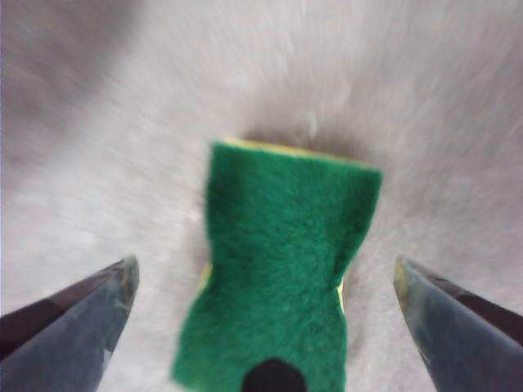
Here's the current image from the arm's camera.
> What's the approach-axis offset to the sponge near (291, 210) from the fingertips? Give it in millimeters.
Around 14 mm forward.
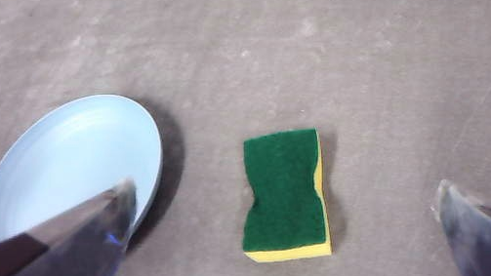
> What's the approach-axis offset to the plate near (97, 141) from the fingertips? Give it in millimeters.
Around 309 mm forward.
